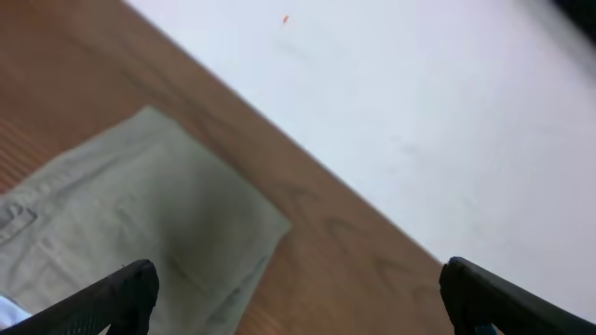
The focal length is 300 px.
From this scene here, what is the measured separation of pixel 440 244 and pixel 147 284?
609 millimetres

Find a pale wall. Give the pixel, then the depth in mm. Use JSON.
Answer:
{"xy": [447, 112], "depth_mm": 431}

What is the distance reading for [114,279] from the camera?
0.074 meters

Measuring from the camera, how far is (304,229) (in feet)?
1.581

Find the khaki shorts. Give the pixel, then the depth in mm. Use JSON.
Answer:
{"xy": [141, 214], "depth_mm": 329}

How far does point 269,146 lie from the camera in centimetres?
53.3

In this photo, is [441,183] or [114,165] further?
[441,183]

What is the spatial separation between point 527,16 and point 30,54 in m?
0.610

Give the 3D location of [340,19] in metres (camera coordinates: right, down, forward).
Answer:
(0.055, -0.203, 0.409)

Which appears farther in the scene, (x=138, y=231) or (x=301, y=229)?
(x=301, y=229)

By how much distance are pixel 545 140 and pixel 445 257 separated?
303 mm

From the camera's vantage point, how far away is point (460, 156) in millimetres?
465

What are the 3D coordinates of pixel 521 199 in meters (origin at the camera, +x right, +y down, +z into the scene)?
(0.348, 0.049, 0.470)

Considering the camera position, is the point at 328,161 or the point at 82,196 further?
the point at 328,161

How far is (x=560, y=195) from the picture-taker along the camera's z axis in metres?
0.444

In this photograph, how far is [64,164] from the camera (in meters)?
0.305

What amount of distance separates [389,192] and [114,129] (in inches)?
17.61

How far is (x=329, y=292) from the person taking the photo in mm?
447

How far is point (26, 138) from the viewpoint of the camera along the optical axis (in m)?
0.337
